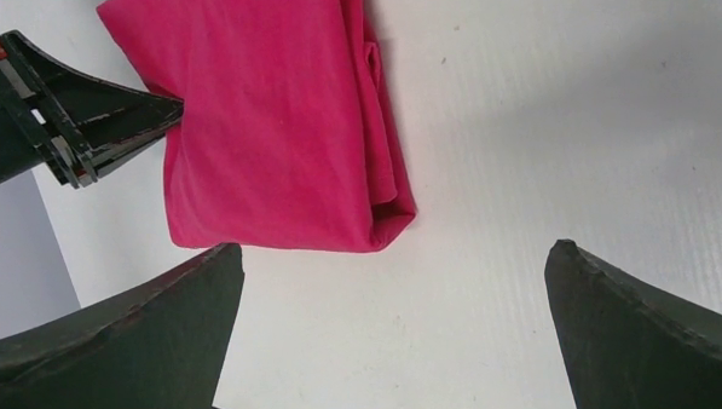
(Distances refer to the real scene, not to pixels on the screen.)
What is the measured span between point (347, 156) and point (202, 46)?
0.479ft

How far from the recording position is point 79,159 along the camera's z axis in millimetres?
358

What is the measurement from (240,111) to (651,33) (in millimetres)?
245

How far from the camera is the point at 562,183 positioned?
226 mm

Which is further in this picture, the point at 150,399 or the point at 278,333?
the point at 278,333

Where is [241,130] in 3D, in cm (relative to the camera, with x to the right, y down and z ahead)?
(-7.9, -5.0, 34.8)

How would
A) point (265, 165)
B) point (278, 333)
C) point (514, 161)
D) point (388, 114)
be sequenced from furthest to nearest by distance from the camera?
point (278, 333)
point (265, 165)
point (388, 114)
point (514, 161)

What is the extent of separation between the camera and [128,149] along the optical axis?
1.281 ft

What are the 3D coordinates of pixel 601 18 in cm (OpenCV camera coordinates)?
(9.4, -7.3, 19.5)

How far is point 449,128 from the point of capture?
257 millimetres

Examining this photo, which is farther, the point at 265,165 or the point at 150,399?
the point at 265,165

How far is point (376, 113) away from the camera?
273 mm

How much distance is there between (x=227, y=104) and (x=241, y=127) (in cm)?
1.9

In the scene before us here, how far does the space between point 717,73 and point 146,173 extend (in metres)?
0.46

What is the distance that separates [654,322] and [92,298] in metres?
0.74

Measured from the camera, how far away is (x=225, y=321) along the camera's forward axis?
0.14 metres

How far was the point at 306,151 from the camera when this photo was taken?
1.005ft

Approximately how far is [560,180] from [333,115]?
0.12 m

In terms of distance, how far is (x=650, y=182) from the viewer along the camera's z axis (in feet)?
0.66

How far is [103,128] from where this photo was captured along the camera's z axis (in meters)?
0.37

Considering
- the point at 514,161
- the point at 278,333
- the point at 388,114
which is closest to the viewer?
the point at 514,161

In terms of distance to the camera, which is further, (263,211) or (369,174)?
(263,211)

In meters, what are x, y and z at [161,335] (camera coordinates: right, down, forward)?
(-0.037, 0.025, 0.101)
